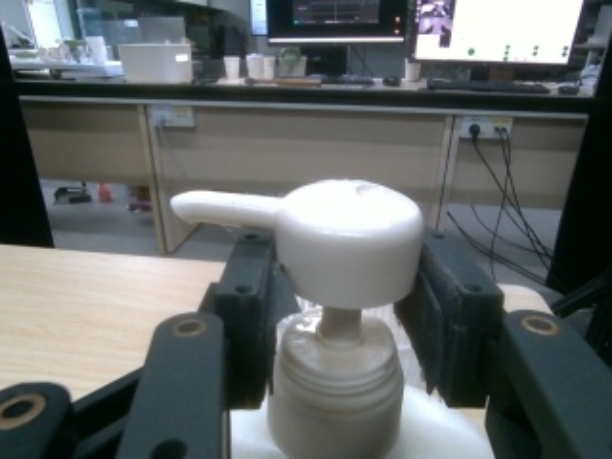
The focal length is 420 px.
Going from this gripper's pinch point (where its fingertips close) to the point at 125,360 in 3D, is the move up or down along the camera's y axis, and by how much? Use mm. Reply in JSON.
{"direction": "down", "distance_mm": 121}

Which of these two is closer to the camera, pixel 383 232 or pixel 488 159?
pixel 383 232

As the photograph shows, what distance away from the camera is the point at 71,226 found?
2183 mm

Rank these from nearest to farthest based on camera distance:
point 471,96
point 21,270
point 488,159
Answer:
point 21,270 → point 471,96 → point 488,159

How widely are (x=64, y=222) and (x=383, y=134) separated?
1747mm

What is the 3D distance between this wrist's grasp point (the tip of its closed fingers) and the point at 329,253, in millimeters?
32

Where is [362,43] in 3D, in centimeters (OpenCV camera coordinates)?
(24.4, -80.7, 179.3)

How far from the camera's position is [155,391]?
5.5 centimetres

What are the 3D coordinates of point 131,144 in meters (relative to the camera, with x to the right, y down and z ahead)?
(-0.731, -0.356, 1.729)

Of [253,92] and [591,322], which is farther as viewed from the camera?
[591,322]

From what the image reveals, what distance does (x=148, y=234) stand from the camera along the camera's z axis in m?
2.09

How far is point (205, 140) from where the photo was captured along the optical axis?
169.9 cm

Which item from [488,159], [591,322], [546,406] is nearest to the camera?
[546,406]

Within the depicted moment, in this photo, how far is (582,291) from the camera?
4.003 feet

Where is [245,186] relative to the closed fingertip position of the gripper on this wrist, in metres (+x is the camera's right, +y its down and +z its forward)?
(-0.264, -0.190, 1.661)

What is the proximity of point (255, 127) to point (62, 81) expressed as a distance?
0.69m

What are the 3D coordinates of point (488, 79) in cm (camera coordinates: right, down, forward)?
(76.9, -63.2, 174.5)

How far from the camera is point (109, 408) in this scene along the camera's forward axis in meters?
0.07

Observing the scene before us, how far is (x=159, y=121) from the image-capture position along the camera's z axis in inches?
65.52

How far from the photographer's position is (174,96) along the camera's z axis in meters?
1.13

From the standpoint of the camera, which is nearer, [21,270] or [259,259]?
[259,259]

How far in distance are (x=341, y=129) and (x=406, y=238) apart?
1.56 meters

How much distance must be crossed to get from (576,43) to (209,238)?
68.66 inches

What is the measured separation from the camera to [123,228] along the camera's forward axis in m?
2.15

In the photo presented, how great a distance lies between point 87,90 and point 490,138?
4.333 feet

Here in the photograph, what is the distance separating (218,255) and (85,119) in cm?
79.8

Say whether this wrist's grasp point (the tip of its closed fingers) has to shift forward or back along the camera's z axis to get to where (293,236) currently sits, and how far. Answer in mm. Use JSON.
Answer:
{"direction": "back", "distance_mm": 27}
